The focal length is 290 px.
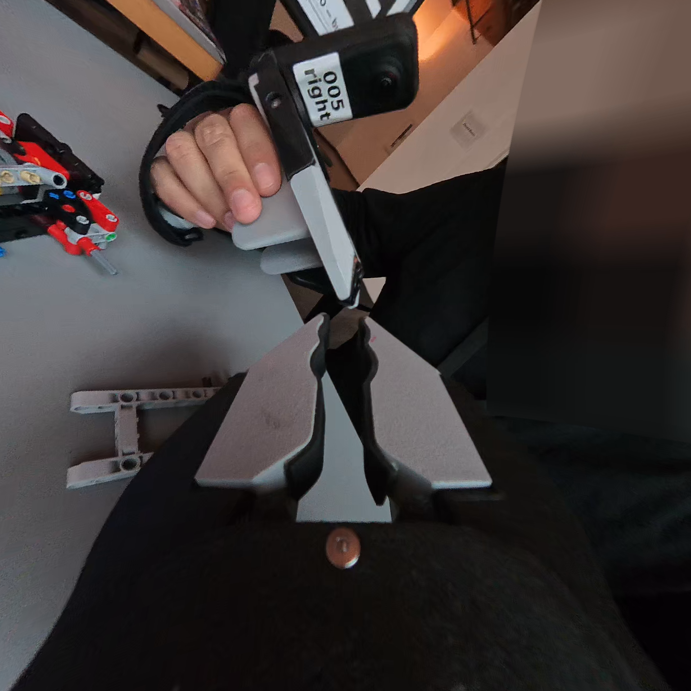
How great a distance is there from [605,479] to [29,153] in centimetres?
41.9

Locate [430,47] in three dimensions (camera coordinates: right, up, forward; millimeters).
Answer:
(1250, 4375, 4259)

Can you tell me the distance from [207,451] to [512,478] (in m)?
0.071

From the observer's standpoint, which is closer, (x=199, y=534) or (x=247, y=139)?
(x=199, y=534)

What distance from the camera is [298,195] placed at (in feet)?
0.460

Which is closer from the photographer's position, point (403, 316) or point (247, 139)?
point (247, 139)

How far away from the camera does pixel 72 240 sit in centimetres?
15.9

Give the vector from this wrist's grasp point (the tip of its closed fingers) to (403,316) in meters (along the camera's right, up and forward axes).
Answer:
(0.067, 0.019, 0.183)

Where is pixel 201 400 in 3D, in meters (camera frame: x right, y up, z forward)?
(-0.084, -0.032, 0.168)

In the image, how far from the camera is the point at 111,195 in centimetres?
21.5

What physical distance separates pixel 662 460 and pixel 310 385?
10.45 inches

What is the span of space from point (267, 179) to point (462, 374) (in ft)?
0.800

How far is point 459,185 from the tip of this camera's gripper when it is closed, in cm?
30.7

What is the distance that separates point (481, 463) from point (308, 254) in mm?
150

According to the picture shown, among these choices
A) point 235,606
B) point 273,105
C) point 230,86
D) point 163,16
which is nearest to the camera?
point 235,606

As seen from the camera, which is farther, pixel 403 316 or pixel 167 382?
pixel 403 316

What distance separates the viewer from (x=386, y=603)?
1.72 inches

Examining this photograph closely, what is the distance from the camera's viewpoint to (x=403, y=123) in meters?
4.221

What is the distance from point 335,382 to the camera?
390 mm

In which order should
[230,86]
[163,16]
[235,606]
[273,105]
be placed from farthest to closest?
[163,16], [230,86], [273,105], [235,606]

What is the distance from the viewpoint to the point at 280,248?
0.187 meters

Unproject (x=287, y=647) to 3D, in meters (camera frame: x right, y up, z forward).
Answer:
(-0.008, -0.041, 0.040)

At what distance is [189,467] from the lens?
0.067 m

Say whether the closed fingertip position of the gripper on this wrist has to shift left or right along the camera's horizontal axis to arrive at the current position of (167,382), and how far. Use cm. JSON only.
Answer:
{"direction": "left", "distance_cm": 10.4}

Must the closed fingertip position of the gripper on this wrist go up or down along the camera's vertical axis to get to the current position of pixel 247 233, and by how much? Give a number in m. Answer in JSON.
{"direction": "up", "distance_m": 0.046}

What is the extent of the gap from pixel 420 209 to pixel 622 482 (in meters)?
0.334

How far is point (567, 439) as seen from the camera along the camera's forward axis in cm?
23.4
